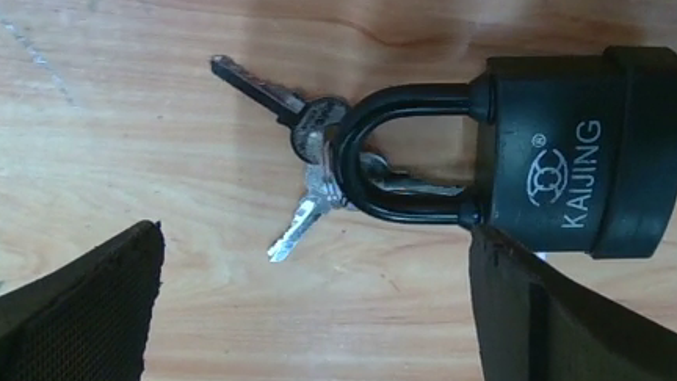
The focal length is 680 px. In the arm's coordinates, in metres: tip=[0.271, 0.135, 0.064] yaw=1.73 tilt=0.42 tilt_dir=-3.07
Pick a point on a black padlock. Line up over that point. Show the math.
Black padlock: pixel (582, 118)
Going straight down, the gripper lands at: (315, 149)
Offset right in the picture ≈ 0.065 m
Offset up in the picture ≈ 0.017 m
Picture right, in the arm's axes = (cos(yaw), sin(yaw)) = (cos(1.73), sin(1.73)) = (-0.159, 0.987)
Picture up, in the arm's axes = (-sin(yaw), cos(yaw)) = (-0.987, -0.159)
Move = offset right × picture right + offset up × picture up = 0.065 × (-0.159, 0.987) + 0.017 × (-0.987, -0.159) = (-0.027, 0.061) m
New position = tip + move = (0.271, 0.135) + (-0.027, 0.061) = (0.244, 0.196) m
Length of the move = √((-0.027)² + 0.061²) = 0.067 m
Lined up to begin with (within 0.02 m)? 0.067 ≥ 0.02, so no
